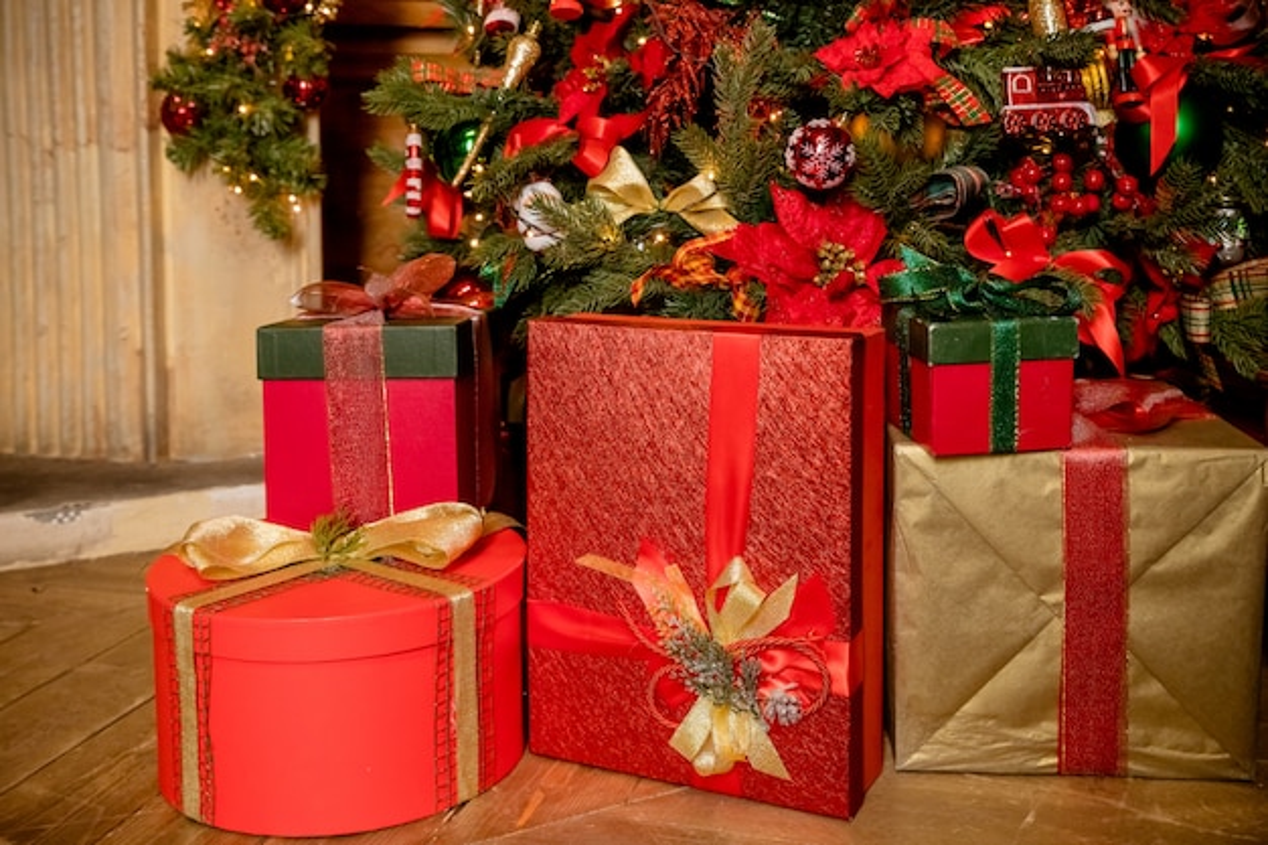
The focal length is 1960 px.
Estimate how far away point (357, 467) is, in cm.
167.2
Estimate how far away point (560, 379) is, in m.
1.614
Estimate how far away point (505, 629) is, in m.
1.628
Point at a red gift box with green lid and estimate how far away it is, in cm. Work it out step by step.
Pixel: (983, 381)
Endpoints: (890, 375), (1072, 388)
Size in pixels = √((1072 - 890)² + (388 - 375)²) = 182 px
Physical size ≈ 14.8 cm
Depth = focal length × physical size / size in pixels = 1960 × 14.8 / 182 = 159.4 cm
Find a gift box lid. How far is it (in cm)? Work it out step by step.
Pixel: (341, 608)
Endpoints: (154, 612), (523, 588)
Size in pixels = √((523 - 154)² + (612 - 588)²) = 370 px
Physical size ≈ 29.0 cm
Depth = focal length × physical size / size in pixels = 1960 × 29.0 / 370 = 153.6 cm
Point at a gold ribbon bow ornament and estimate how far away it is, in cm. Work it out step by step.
Pixel: (718, 659)
Endpoints: (651, 550), (770, 775)
Size in pixels = √((770 - 651)² + (775 - 550)²) = 255 px
Physical size ≈ 20.6 cm
Depth = focal length × physical size / size in pixels = 1960 × 20.6 / 255 = 158.3 cm
